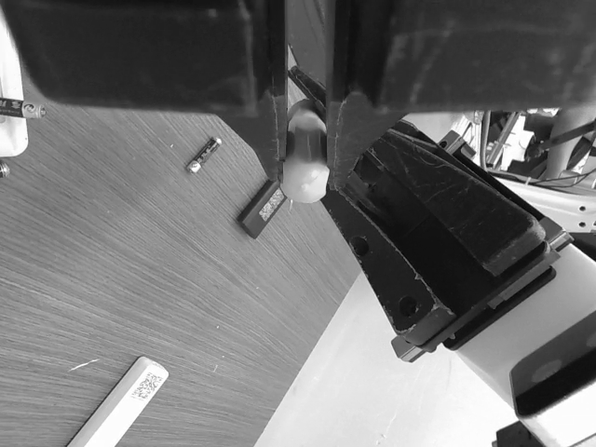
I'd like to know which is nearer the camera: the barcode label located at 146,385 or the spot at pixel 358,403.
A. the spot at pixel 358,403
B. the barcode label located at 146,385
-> B.
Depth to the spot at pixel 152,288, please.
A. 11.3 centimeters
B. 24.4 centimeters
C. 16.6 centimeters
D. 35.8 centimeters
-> D.
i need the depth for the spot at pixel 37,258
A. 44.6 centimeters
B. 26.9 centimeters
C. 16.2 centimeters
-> B.
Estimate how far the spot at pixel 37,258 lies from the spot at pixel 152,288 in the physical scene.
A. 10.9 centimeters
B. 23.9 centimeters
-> A.
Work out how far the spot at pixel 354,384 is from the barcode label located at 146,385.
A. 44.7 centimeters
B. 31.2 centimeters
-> A.
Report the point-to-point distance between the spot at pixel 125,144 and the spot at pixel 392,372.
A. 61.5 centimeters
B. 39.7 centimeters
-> A.
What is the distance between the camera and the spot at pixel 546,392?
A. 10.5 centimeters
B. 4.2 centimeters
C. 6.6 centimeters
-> A.
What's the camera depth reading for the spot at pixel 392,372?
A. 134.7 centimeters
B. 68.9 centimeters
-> B.
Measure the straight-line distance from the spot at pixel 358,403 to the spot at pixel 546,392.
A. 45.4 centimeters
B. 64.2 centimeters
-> B.
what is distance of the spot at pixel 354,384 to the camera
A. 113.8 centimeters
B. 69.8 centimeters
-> B.
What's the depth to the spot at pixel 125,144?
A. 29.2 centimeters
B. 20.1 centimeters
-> A.
